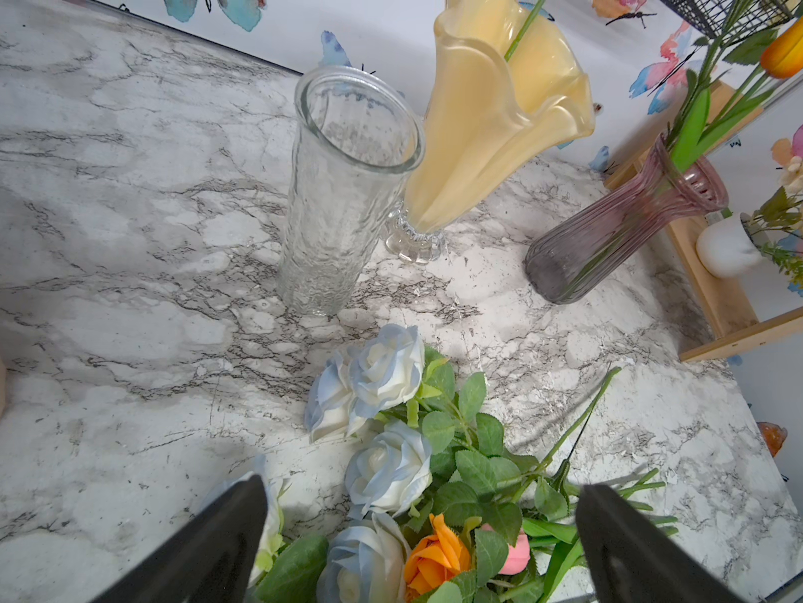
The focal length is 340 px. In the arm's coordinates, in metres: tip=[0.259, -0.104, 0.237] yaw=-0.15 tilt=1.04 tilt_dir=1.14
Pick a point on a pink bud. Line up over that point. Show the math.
Pink bud: pixel (517, 560)
Going straight down, the gripper lands at: (304, 506)
Error right in the picture ~ 0.144 m
Error up in the picture ~ -0.034 m
Picture right, in the arm's axes = (cos(yaw), sin(yaw)) = (cos(-0.15), sin(-0.15)) = (0.989, -0.149)
Picture up, in the arm's axes = (-sin(yaw), cos(yaw)) = (0.149, 0.989)
Move = error right * picture right + error up * picture up = 0.144 * (0.989, -0.149) + (-0.034) * (0.149, 0.989) = (0.137, -0.055) m
New position = tip + move = (0.259, -0.104) + (0.137, -0.055) = (0.396, -0.159) m
Length of the move = sqrt(0.137**2 + (-0.055)**2) = 0.148 m
Already lined up (within 0.02 m)? 0.148 >= 0.02, so no
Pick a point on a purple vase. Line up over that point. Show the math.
Purple vase: pixel (571, 258)
Going straight down, the gripper lands at: (304, 506)
Error right in the picture ~ 0.270 m
Error up in the picture ~ 0.251 m
Picture right, in the arm's axes = (cos(yaw), sin(yaw)) = (cos(-0.15), sin(-0.15)) = (0.989, -0.149)
Picture up, in the arm's axes = (-sin(yaw), cos(yaw)) = (0.149, 0.989)
Move = error right * picture right + error up * picture up = 0.270 * (0.989, -0.149) + 0.251 * (0.149, 0.989) = (0.304, 0.208) m
New position = tip + move = (0.259, -0.104) + (0.304, 0.208) = (0.563, 0.104) m
Length of the move = sqrt(0.304**2 + 0.208**2) = 0.368 m
Already lined up (within 0.02 m)? 0.368 >= 0.02, so no
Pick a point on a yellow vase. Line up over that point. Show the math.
Yellow vase: pixel (504, 109)
Going straight down, the gripper lands at: (304, 506)
Error right in the picture ~ 0.063 m
Error up in the picture ~ 0.213 m
Picture right, in the arm's axes = (cos(yaw), sin(yaw)) = (cos(-0.15), sin(-0.15)) = (0.989, -0.149)
Picture up, in the arm's axes = (-sin(yaw), cos(yaw)) = (0.149, 0.989)
Move = error right * picture right + error up * picture up = 0.063 * (0.989, -0.149) + 0.213 * (0.149, 0.989) = (0.094, 0.201) m
New position = tip + move = (0.259, -0.104) + (0.094, 0.201) = (0.353, 0.097) m
Length of the move = sqrt(0.094**2 + 0.201**2) = 0.222 m
Already lined up (within 0.02 m)? 0.222 >= 0.02, so no
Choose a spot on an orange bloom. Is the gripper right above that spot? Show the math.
Orange bloom: pixel (785, 57)
Going straight down, the gripper lands at: (304, 506)
Error right in the picture ~ 0.281 m
Error up in the picture ~ 0.289 m
Picture right, in the arm's axes = (cos(yaw), sin(yaw)) = (cos(-0.15), sin(-0.15)) = (0.989, -0.149)
Picture up, in the arm's axes = (-sin(yaw), cos(yaw)) = (0.149, 0.989)
Move = error right * picture right + error up * picture up = 0.281 * (0.989, -0.149) + 0.289 * (0.149, 0.989) = (0.321, 0.244) m
New position = tip + move = (0.259, -0.104) + (0.321, 0.244) = (0.580, 0.140) m
Length of the move = sqrt(0.321**2 + 0.244**2) = 0.403 m
Lined up (within 0.02 m)? 0.403 >= 0.02, so no
